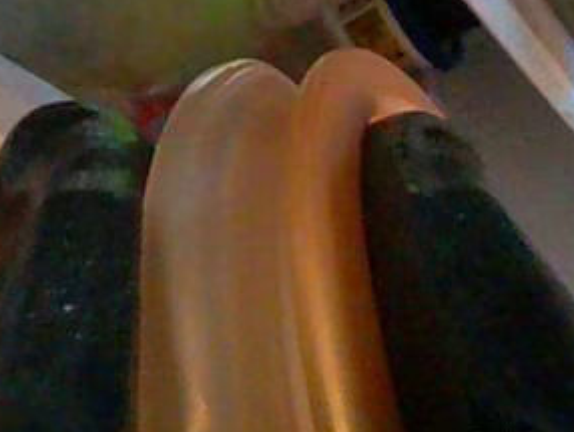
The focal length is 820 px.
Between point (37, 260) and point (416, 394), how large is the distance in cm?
3.2

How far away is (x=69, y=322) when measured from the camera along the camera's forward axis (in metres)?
0.061

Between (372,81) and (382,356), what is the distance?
0.046 m

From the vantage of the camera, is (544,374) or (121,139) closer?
(544,374)

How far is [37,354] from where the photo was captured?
5.8 cm

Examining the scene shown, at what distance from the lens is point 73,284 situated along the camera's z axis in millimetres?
64

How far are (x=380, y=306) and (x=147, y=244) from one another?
0.075ft

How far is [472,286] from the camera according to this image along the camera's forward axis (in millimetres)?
67

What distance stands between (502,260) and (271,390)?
0.072 feet

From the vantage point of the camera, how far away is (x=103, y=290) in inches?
2.55

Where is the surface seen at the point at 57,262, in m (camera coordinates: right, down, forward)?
(-0.019, 0.004, 0.066)

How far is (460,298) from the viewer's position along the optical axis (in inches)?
2.63

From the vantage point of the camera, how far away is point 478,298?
0.218 ft

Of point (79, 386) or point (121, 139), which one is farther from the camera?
point (121, 139)

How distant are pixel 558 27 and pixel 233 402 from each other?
0.176 m

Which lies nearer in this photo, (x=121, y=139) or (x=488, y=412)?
(x=488, y=412)

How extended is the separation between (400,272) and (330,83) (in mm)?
33

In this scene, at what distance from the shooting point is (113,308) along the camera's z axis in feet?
0.209

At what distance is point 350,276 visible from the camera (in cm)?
7.8

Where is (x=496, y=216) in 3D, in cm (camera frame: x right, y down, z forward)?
(1.9, 0.0, 7.7)

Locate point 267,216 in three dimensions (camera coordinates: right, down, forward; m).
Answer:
(-0.002, 0.000, 0.080)
